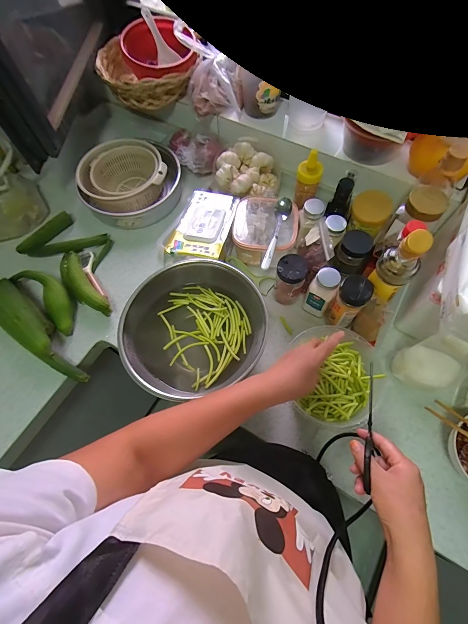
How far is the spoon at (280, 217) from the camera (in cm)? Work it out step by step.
Edges: (286, 197), (267, 269)
Physical size across the line of sight: about 15.2 cm
Size in the image = sqrt((286 - 267)^2 + (269 - 197)^2) = 74 px
Focal length: about 300 px
Distance from the camera = focal length * physical size / size in the image = 300 * 15.2 / 74 = 61.6 cm
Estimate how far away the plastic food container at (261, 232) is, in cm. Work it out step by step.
Edges: (258, 197), (258, 266)
Physical size across the line of sight: about 15.6 cm
Size in the image = 266 - 197 = 69 px
Distance from the camera = focal length * physical size / size in the image = 300 * 15.6 / 69 = 67.8 cm
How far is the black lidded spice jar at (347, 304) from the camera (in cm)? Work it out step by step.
Edges: (362, 275), (331, 324)
Physical size across the line of sight: about 11.0 cm
Size in the image = sqrt((362 - 331)^2 + (324 - 275)^2) = 58 px
Distance from the camera = focal length * physical size / size in the image = 300 * 11.0 / 58 = 56.9 cm
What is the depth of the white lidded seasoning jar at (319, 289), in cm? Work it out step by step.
Edges: (335, 269), (308, 313)
Physical size across the line of sight: about 10.4 cm
Size in the image = sqrt((335 - 308)^2 + (313 - 269)^2) = 52 px
Distance from the camera = focal length * physical size / size in the image = 300 * 10.4 / 52 = 60.0 cm
